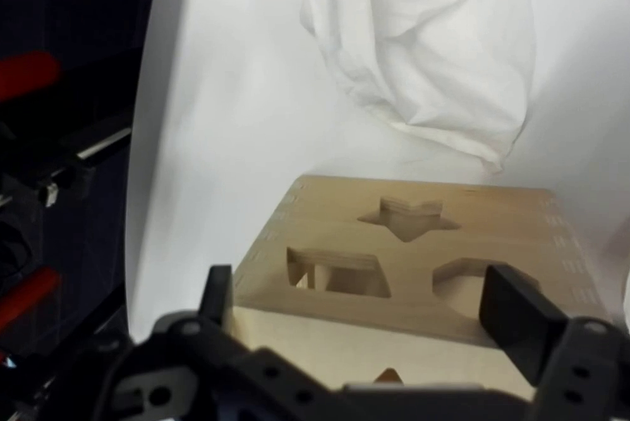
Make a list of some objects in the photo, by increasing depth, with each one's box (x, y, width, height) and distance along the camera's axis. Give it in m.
1. wooden shape sorter box: [234, 176, 373, 170]; 0.193 m
2. white cloth: [300, 0, 235, 171]; 0.210 m

